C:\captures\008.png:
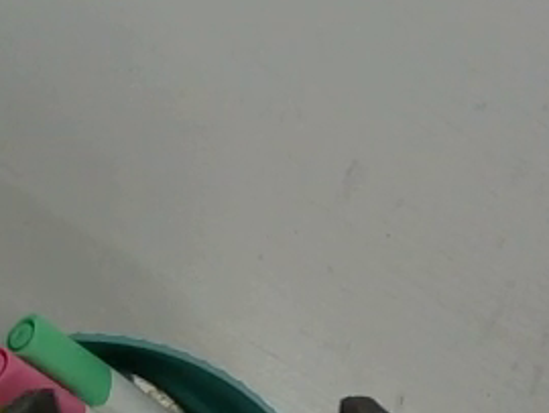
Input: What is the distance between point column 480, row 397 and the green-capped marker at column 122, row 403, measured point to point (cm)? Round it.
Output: Roughly 19 centimeters.
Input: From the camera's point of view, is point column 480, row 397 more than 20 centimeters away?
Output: Yes.
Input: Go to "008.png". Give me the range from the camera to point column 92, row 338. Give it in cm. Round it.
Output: Roughly 21 centimeters.
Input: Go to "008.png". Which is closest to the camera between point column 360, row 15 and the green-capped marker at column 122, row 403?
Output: The green-capped marker at column 122, row 403.
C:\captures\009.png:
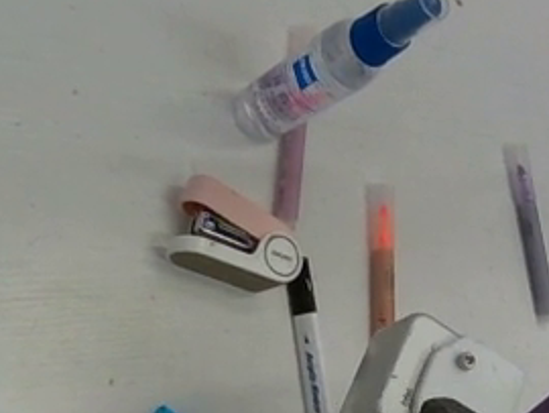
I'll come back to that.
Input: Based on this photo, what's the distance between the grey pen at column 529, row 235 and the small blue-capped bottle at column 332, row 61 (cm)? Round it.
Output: Roughly 24 centimeters.
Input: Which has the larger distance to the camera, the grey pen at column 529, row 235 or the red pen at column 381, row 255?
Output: The grey pen.
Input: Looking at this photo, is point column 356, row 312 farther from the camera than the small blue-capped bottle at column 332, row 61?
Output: Yes.
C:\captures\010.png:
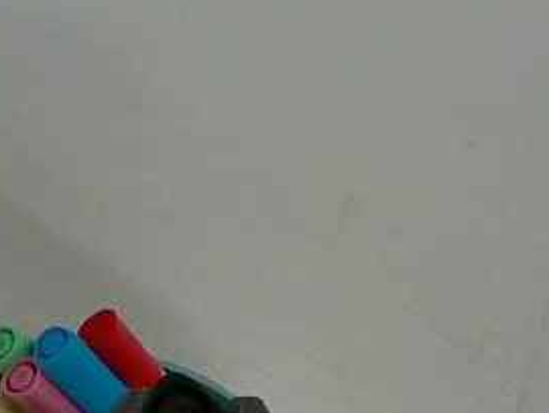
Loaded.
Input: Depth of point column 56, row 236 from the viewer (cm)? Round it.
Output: Roughly 32 centimeters.
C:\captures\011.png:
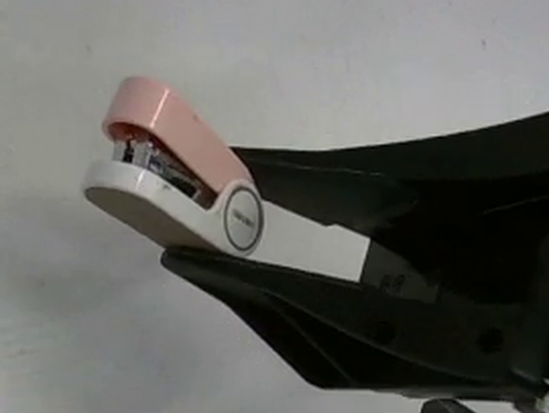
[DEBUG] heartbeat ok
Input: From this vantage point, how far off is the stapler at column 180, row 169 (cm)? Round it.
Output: Roughly 25 centimeters.
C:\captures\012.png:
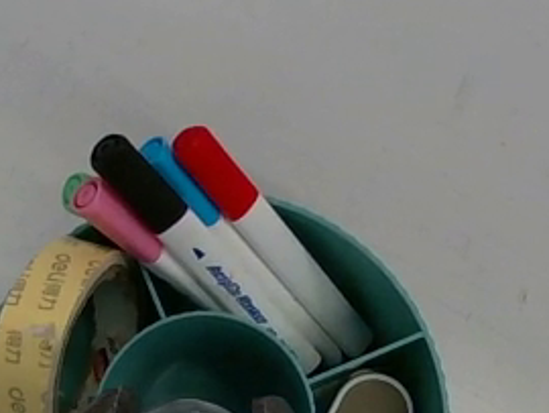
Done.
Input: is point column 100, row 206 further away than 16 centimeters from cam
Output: Yes.
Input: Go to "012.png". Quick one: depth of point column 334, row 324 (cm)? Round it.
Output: Roughly 28 centimeters.
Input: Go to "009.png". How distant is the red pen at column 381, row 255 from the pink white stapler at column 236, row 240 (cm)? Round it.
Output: Roughly 11 centimeters.
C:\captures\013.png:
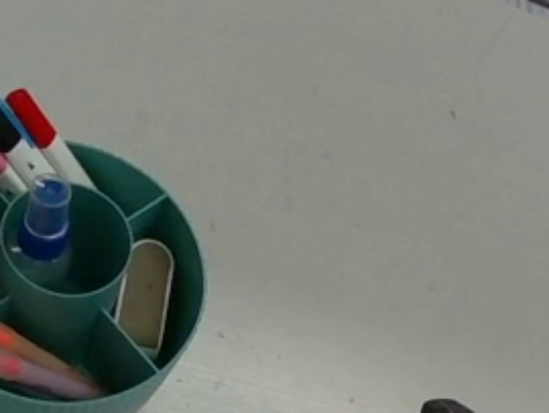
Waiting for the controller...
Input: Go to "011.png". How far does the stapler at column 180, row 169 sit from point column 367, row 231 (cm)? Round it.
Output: Roughly 9 centimeters.
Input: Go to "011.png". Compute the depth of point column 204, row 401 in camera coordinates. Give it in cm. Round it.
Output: Roughly 39 centimeters.
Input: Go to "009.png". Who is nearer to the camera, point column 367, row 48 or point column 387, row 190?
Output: Point column 367, row 48.
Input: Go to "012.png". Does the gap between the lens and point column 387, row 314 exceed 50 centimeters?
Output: No.
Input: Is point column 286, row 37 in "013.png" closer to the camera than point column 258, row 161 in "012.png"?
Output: No.
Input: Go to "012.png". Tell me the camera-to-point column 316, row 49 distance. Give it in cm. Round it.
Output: Roughly 38 centimeters.
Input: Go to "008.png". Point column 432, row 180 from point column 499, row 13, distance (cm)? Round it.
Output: Roughly 9 centimeters.
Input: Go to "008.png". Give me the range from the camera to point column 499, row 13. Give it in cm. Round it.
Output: Roughly 38 centimeters.
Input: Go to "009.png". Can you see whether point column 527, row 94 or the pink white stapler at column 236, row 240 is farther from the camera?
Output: Point column 527, row 94.
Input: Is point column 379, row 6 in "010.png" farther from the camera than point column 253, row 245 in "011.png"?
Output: Yes.
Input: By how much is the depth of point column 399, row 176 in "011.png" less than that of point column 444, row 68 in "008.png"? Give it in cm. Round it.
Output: 11 centimeters.
